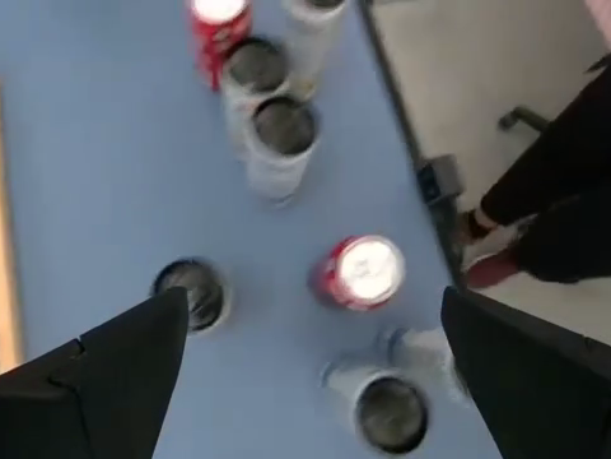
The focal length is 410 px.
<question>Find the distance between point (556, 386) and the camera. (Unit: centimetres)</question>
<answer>Around 7.1 cm.</answer>
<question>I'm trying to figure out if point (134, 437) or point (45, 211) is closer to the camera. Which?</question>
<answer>Point (134, 437).</answer>
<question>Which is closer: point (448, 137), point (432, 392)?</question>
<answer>Point (432, 392).</answer>
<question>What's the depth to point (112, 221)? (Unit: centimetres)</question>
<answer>Around 43.3 cm.</answer>
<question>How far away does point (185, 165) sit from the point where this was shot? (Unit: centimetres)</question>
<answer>Around 46.0 cm.</answer>
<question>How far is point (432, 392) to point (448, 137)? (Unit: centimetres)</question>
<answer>Around 115.1 cm.</answer>
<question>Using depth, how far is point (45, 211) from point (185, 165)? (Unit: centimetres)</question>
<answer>Around 15.7 cm.</answer>
